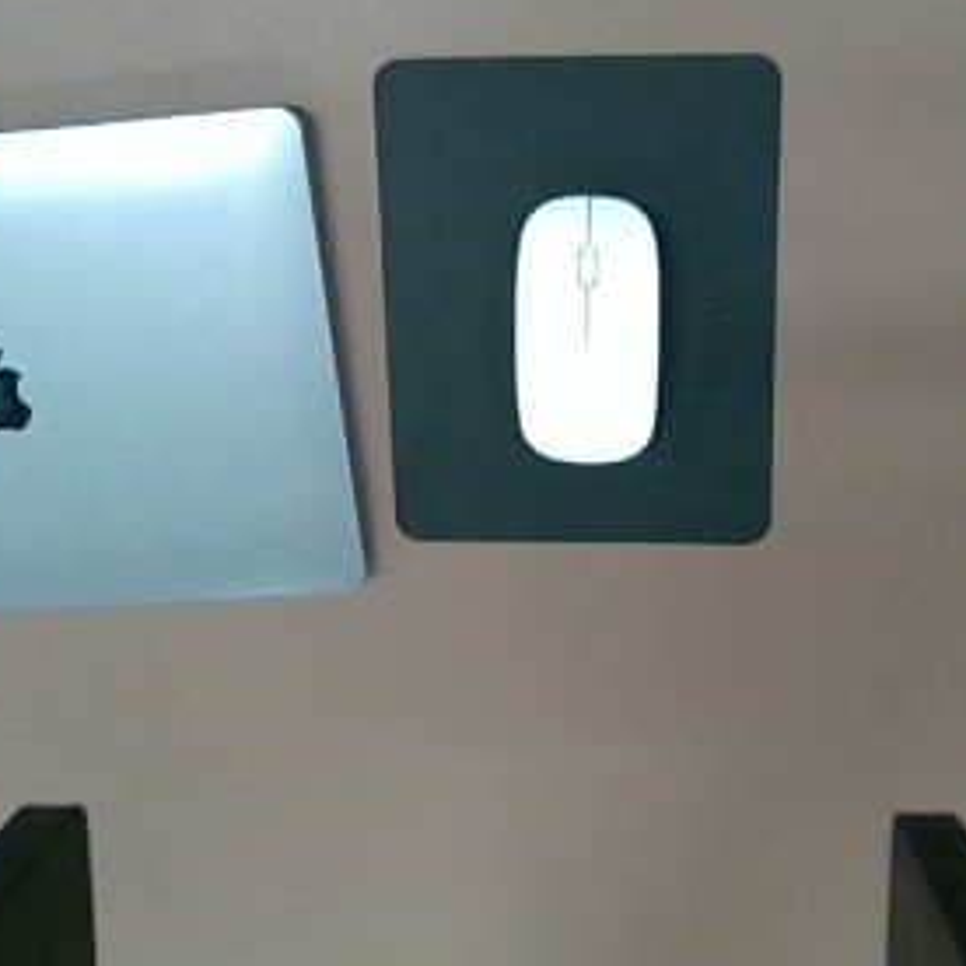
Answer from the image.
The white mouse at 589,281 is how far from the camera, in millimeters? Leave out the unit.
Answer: 542
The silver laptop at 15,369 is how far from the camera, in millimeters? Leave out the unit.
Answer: 578
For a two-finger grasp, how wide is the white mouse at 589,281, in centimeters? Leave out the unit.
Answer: 5.6
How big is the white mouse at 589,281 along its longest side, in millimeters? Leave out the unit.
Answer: 110
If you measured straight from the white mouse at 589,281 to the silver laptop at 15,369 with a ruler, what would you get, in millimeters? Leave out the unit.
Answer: 250
